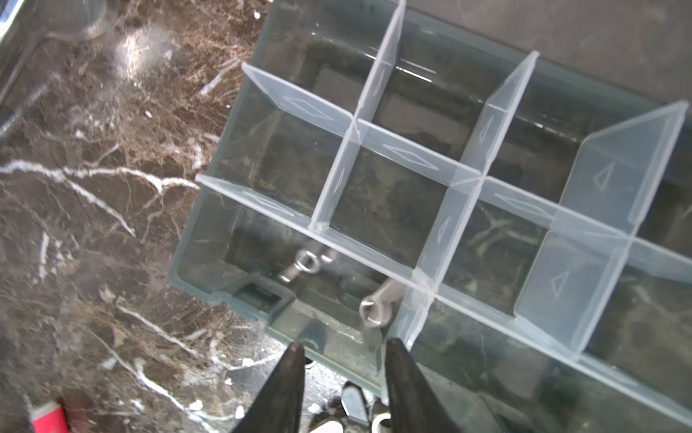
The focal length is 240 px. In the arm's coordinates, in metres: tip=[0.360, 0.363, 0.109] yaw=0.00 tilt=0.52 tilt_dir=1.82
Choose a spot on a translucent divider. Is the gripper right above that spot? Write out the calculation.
Translucent divider: pixel (623, 155)
Spot straight below the gripper: (360, 289)
Gap right in the image: about 0.147 m
Gap up in the image: about 0.081 m
Image right, in the arm's axes = (cos(yaw), sin(yaw)) = (cos(0.00), sin(0.00)) = (1.000, 0.000)
Image up, in the arm's axes = (-sin(yaw), cos(yaw)) = (0.000, 1.000)
Move = gap right * image right + gap up * image up = 0.147 * (1.000, 0.000) + 0.081 * (0.000, 1.000) = (0.147, 0.081) m
Target = tip + move = (0.360, 0.363) + (0.147, 0.081) = (0.507, 0.444) m
Length of the move = sqrt(0.147^2 + 0.081^2) = 0.168 m
Lined up (within 0.02 m)? 0.168 >= 0.02, so no
